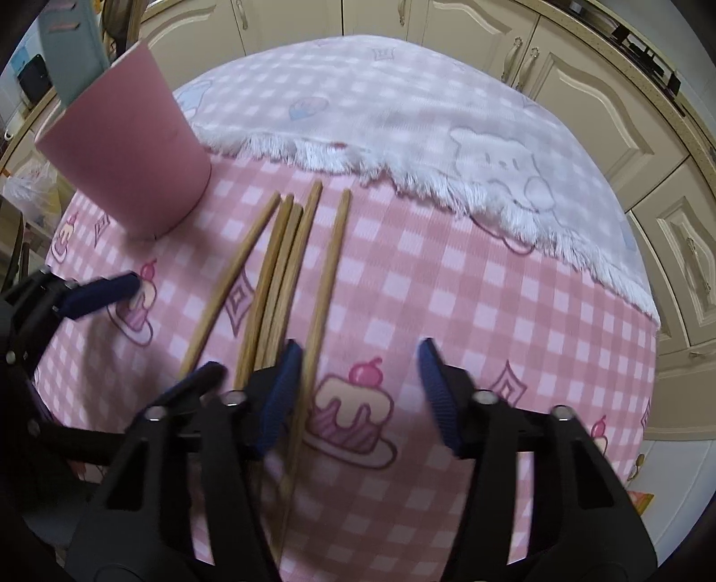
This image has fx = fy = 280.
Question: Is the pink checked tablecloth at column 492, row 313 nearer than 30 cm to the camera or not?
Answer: Yes

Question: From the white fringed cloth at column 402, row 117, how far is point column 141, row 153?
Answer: 16.6 cm

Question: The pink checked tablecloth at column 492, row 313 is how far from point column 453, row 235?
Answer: 4.7 cm

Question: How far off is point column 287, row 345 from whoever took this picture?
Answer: 11.7 cm

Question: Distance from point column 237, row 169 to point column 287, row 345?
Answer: 11.9 cm

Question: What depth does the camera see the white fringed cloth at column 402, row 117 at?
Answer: 17.0 cm

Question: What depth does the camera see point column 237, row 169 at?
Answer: 15.9 cm

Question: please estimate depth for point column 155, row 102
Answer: 8.8 cm

